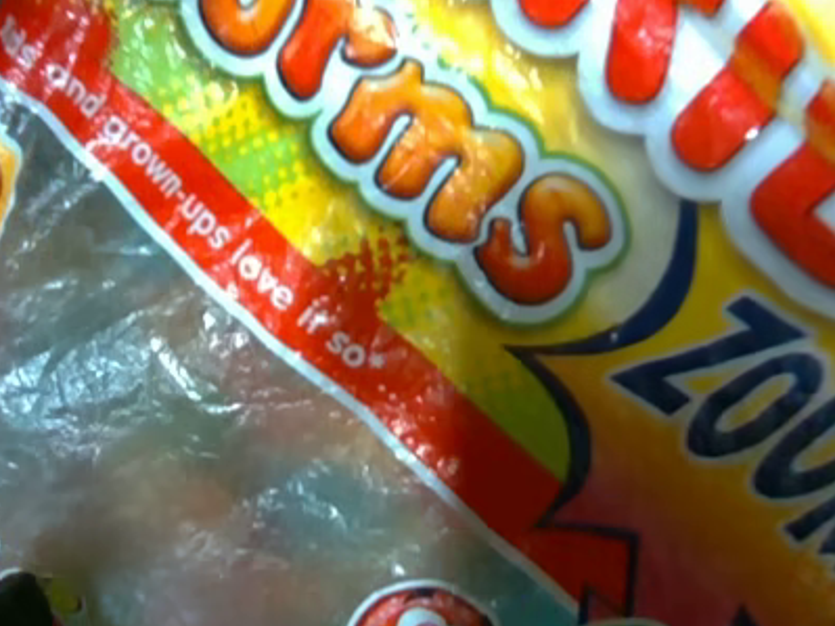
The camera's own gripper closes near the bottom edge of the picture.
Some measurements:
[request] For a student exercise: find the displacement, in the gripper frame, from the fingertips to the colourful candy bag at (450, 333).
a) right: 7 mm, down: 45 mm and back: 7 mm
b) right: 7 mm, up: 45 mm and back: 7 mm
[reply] b
